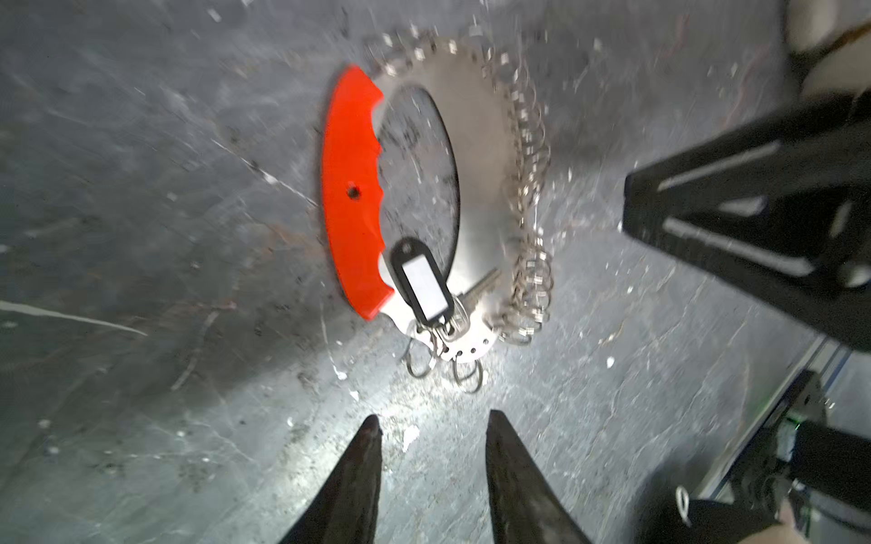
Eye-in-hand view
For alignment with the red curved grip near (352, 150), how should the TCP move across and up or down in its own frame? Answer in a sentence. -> Aligning the claw with the red curved grip near (352, 150) in the gripper's frame takes 0.043 meters to the left and 0.064 meters up.
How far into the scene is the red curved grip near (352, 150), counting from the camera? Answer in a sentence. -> Looking through the camera, the red curved grip near (352, 150) is about 0.158 meters away.
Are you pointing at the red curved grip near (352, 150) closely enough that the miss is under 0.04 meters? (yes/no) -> No
